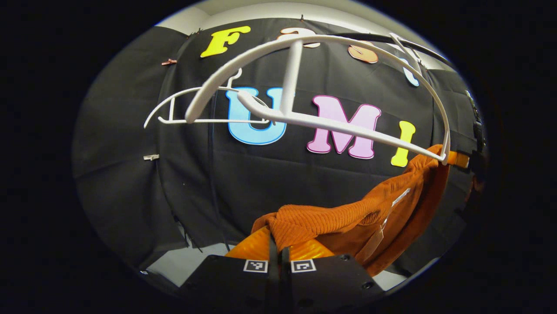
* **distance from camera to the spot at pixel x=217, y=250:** 89.6 centimeters
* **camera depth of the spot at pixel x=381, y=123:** 52.1 centimeters
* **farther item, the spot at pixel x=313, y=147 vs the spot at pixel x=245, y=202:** the spot at pixel x=245, y=202
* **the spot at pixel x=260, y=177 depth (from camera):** 67.0 centimeters
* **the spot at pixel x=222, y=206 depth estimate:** 75.8 centimeters
